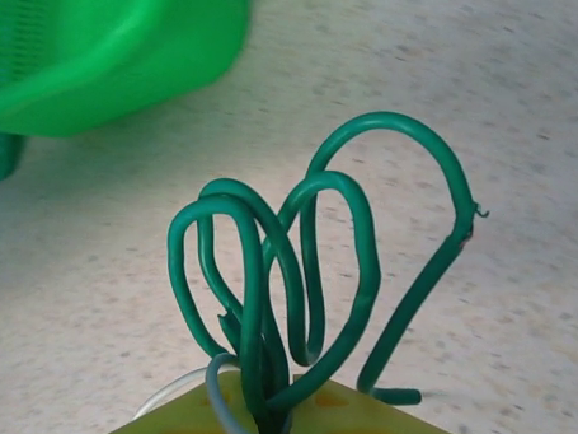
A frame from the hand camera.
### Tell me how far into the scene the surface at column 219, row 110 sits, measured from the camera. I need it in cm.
30.2 cm

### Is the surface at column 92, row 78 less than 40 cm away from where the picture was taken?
Yep

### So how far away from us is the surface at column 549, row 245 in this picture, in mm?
195 mm

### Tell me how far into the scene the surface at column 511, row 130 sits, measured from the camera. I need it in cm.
21.1 cm

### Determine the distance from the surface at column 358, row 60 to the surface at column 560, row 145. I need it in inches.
4.1 in

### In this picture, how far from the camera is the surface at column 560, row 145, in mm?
199 mm

